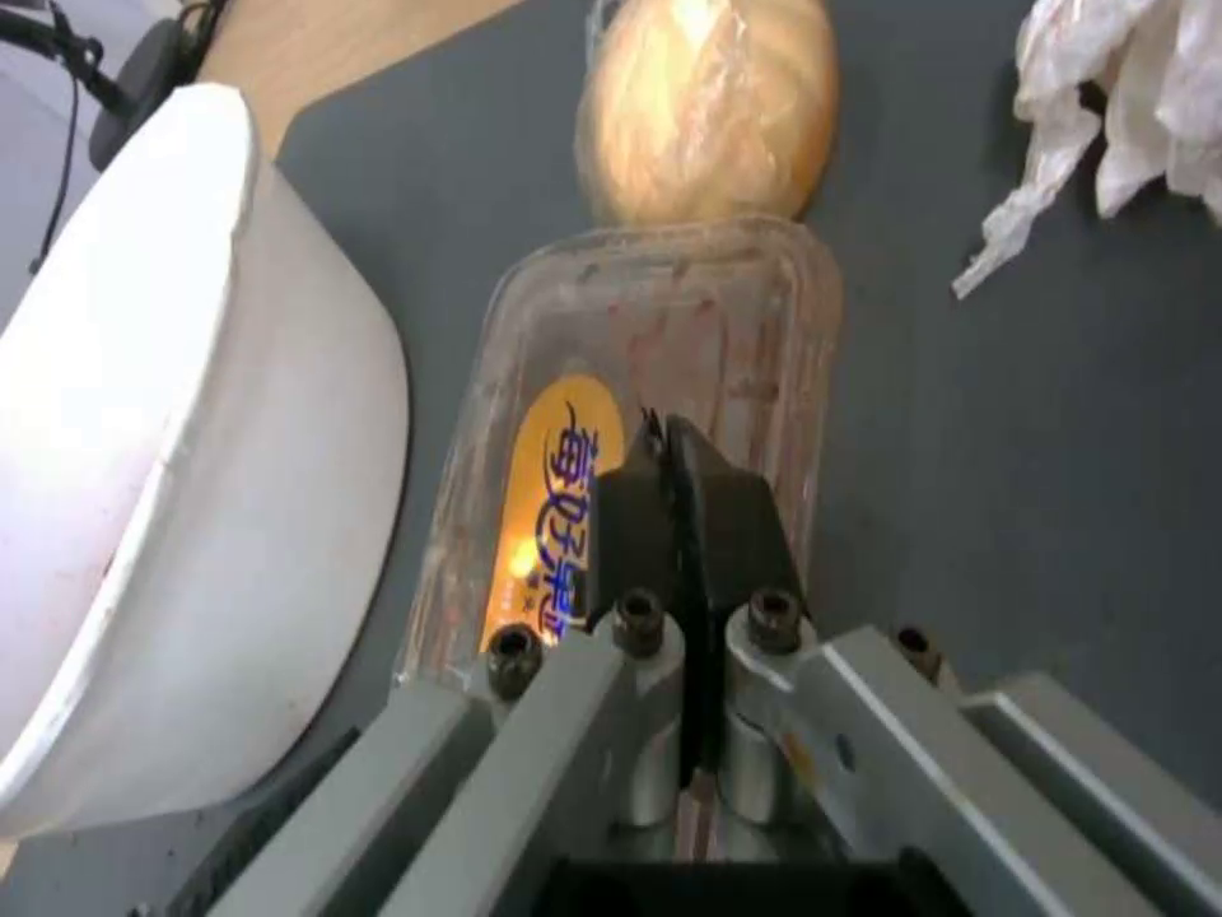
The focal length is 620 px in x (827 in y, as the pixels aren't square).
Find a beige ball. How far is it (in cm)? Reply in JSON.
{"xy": [707, 119], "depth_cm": 16.9}
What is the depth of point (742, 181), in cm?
17.3
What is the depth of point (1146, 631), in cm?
12.3
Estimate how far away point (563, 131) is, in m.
0.272
